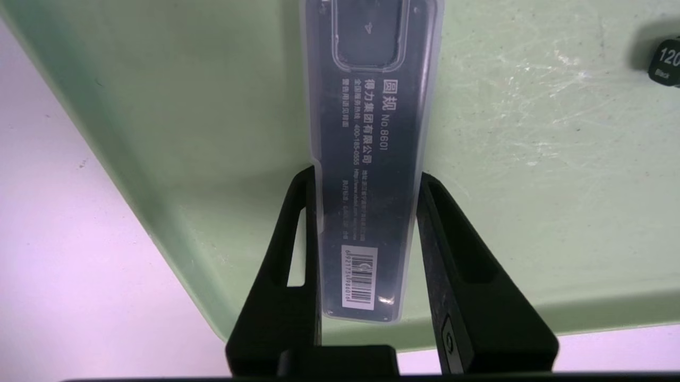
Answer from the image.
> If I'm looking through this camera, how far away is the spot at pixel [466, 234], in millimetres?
112
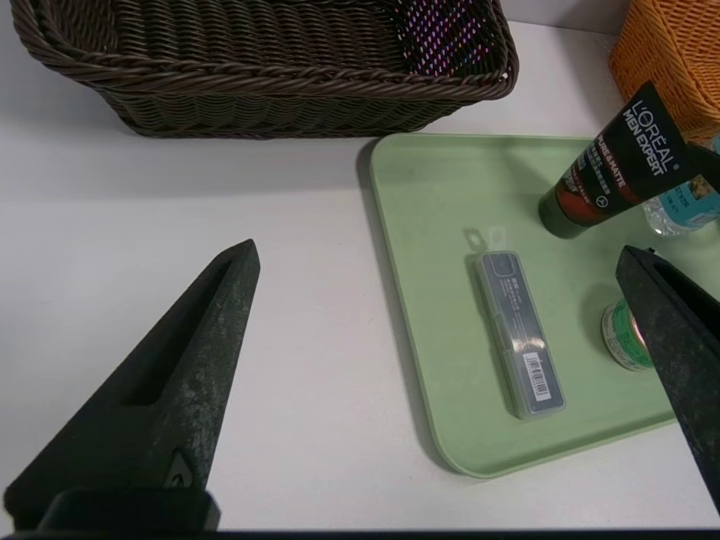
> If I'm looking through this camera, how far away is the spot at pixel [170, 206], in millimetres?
335
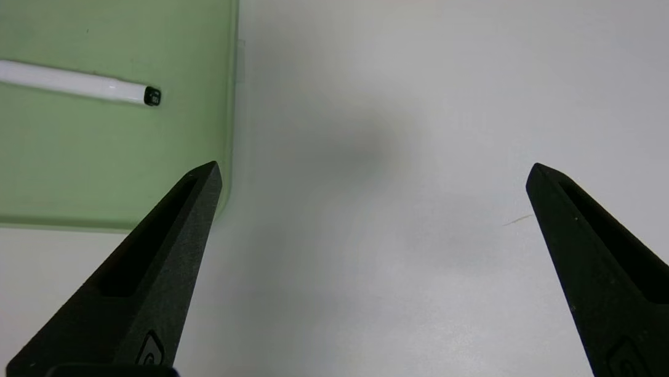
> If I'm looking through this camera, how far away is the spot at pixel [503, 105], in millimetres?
271
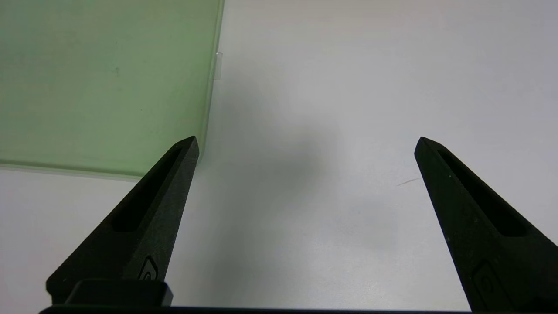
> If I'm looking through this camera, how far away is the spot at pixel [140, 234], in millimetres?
68
